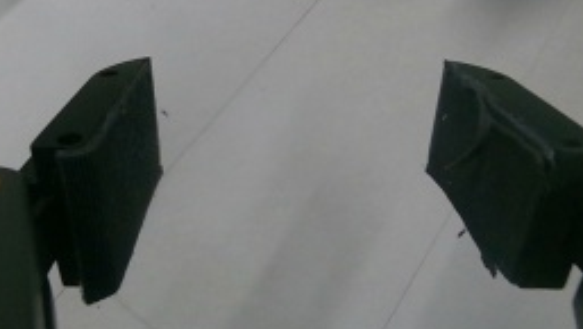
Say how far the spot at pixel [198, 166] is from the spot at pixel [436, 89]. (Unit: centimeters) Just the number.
9.6
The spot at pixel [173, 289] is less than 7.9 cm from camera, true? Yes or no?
No
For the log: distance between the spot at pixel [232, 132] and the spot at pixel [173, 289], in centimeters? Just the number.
6.1
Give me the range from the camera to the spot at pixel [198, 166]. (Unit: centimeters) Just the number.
18.1
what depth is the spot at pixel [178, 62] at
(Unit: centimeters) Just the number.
20.3
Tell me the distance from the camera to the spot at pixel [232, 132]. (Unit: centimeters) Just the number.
18.7
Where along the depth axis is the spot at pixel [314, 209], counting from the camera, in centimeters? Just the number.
17.2
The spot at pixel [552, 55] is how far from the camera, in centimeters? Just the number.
19.9
